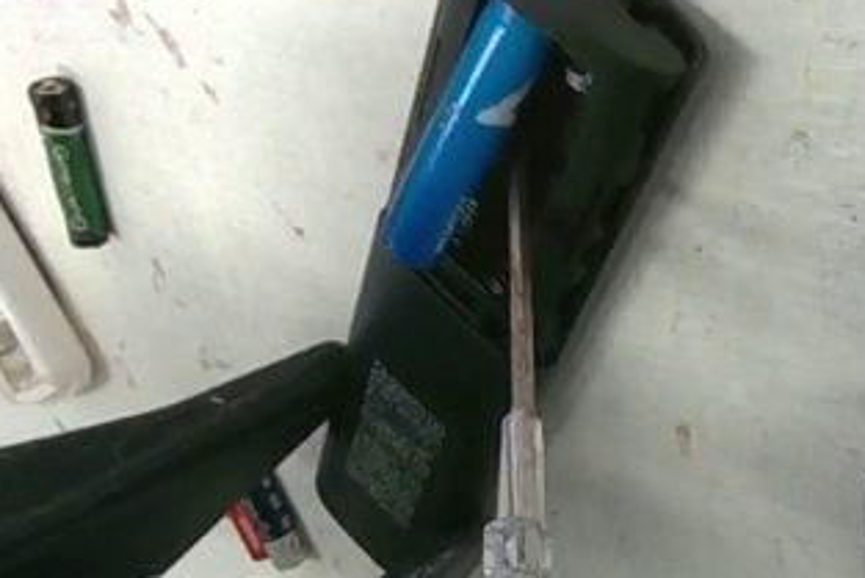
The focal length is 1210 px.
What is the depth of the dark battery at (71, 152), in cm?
29.7
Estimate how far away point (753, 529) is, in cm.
19.6
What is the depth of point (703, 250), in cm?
17.3
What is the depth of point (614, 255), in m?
0.186
